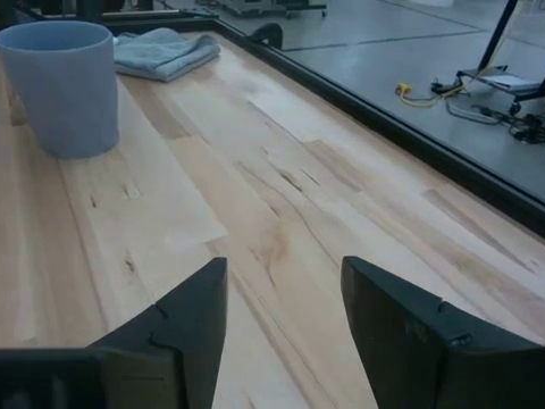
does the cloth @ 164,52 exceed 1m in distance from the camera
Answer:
no
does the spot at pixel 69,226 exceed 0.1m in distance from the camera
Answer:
yes
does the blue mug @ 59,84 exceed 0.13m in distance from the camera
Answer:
yes
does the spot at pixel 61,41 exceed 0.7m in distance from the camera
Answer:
no
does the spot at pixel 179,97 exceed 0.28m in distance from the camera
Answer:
yes
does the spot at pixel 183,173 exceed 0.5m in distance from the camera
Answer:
no
